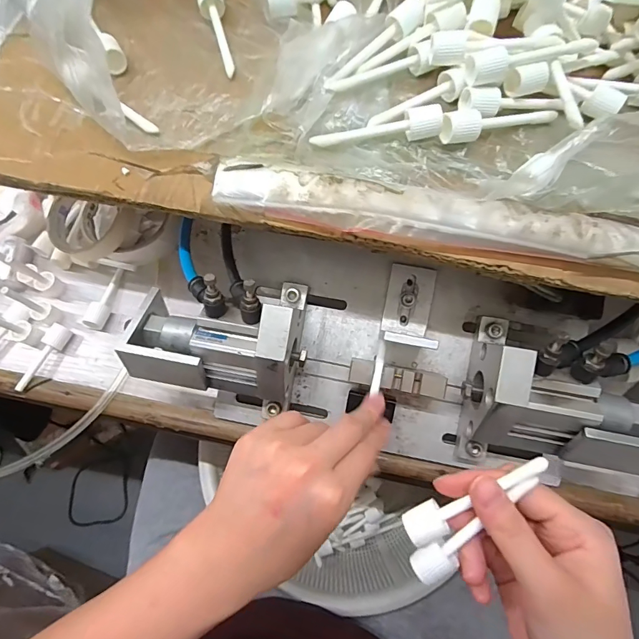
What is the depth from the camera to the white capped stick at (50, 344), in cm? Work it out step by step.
Opposite edges: (64, 326), (17, 391)
Physical size across the view ≈ 7.3 cm
Apparent size = √((64 - 17)² + (391 - 326)²) = 80 px
Focal length ≈ 410 px
Distance from the camera = focal length · physical size / apparent size = 410 · 7.3 / 80 = 37.4 cm
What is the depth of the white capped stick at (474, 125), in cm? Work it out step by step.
Opposite edges: (441, 126), (557, 117)
Physical size across the view ≈ 7.5 cm
Apparent size = √((557 - 441)² + (126 - 117)²) = 116 px
Distance from the camera = focal length · physical size / apparent size = 410 · 7.5 / 116 = 26.5 cm
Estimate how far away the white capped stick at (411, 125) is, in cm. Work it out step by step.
Opposite edges: (310, 143), (443, 117)
Physical size across the view ≈ 8.5 cm
Apparent size = √((443 - 310)² + (143 - 117)²) = 136 px
Distance from the camera = focal length · physical size / apparent size = 410 · 8.5 / 136 = 25.6 cm
